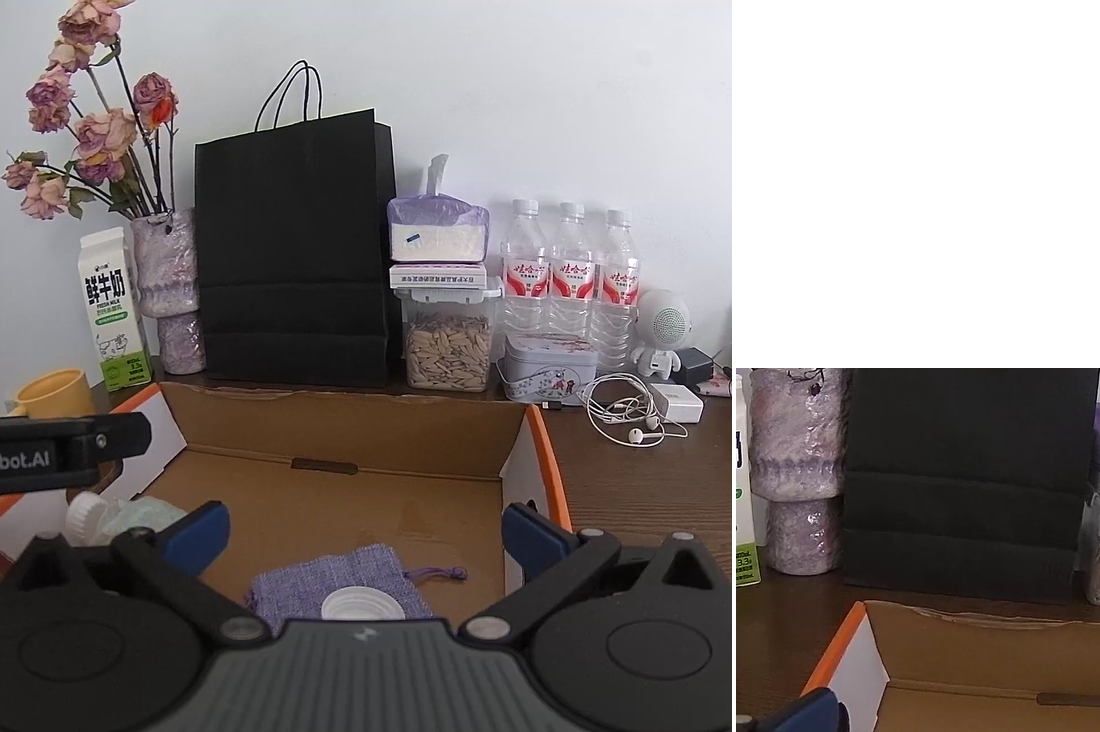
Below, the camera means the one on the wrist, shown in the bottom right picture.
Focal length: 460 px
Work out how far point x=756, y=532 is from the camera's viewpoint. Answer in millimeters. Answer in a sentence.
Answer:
Point x=756, y=532 appears at a camera distance of 564 mm.
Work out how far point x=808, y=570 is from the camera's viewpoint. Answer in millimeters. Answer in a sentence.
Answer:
Point x=808, y=570 appears at a camera distance of 529 mm.
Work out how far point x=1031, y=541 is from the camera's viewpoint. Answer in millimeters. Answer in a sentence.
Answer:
Point x=1031, y=541 appears at a camera distance of 465 mm.
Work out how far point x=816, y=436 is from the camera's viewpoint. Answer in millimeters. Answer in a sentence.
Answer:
Point x=816, y=436 appears at a camera distance of 470 mm.
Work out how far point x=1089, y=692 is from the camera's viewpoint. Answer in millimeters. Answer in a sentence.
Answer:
Point x=1089, y=692 appears at a camera distance of 316 mm.
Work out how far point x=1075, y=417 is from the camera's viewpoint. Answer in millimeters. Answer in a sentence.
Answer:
Point x=1075, y=417 appears at a camera distance of 416 mm.
